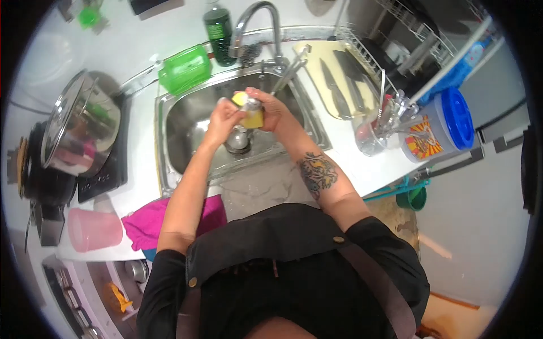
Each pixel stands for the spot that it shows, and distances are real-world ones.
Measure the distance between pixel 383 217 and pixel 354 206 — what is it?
143.9cm

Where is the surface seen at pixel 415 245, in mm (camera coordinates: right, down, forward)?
(1485, 765, 1183)

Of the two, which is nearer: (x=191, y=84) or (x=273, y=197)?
(x=273, y=197)

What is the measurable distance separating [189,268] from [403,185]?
82.0 cm

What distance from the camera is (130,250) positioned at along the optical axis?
33.8cm

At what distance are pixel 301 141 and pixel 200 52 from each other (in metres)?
0.44

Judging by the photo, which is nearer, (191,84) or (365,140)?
(365,140)

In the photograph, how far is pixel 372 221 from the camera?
0.22m

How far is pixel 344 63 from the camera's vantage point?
488 millimetres

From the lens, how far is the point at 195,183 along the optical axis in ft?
1.07

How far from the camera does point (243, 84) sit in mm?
534

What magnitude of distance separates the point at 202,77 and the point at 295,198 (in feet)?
1.49

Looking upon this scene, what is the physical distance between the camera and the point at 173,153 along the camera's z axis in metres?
0.54

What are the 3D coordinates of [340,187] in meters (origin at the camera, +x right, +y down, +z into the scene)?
(0.132, 0.031, 0.303)

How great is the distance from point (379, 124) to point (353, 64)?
11.57 inches

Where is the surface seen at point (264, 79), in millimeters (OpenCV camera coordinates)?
(-16, -296, 520)

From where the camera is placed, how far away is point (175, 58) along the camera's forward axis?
40.8cm

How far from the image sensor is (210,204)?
1.289 ft

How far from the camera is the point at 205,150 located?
0.35 meters

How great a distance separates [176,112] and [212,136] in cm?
25.7
